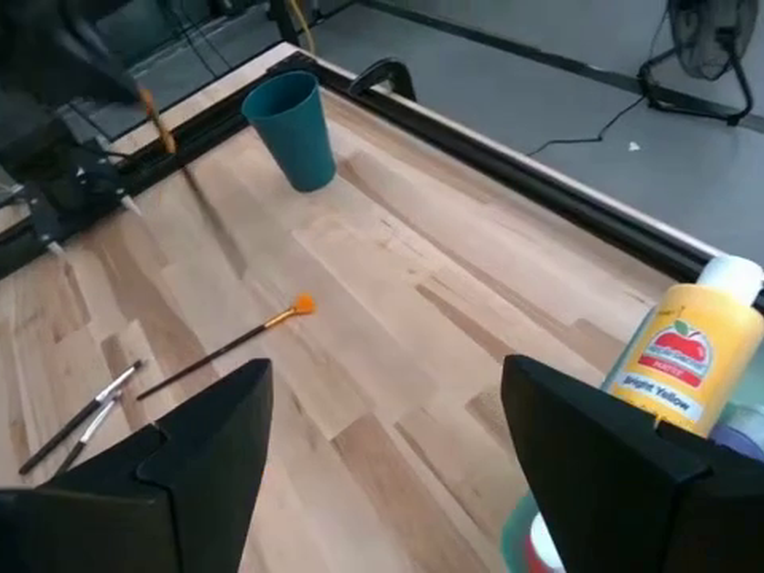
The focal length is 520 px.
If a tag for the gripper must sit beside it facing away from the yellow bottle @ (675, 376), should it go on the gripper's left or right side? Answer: left
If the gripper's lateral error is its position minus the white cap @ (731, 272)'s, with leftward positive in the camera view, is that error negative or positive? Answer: positive
